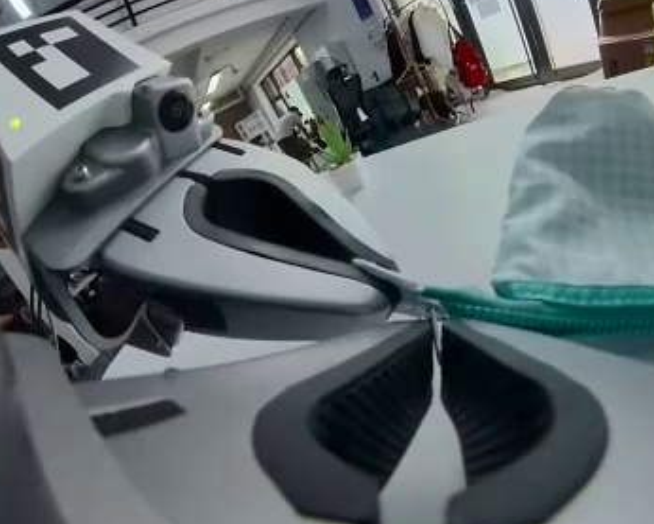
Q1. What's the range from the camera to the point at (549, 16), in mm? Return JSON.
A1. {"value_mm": 1493}

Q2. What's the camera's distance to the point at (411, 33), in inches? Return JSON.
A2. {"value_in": 96.4}

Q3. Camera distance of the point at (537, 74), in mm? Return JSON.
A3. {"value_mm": 2019}

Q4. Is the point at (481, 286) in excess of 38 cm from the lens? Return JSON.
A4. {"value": false}

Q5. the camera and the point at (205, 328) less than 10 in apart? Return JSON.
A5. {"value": true}

